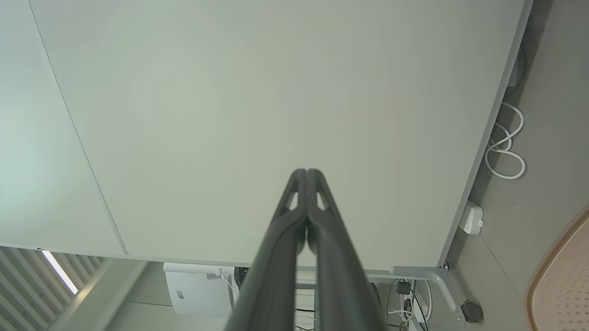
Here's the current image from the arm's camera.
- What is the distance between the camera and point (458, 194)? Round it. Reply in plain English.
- It's roughly 76 centimetres from the lens.
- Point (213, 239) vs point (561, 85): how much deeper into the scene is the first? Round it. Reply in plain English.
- Approximately 44 centimetres.
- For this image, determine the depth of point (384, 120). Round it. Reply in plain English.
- It's 67 centimetres away.
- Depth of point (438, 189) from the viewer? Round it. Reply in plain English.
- I'd say 76 centimetres.
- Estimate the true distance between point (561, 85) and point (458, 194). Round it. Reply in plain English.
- They're about 37 centimetres apart.
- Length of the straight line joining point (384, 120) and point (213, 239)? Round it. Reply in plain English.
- approx 71 centimetres
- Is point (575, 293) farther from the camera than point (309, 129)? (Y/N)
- N
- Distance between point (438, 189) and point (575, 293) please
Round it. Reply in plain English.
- It comes to 40 centimetres.
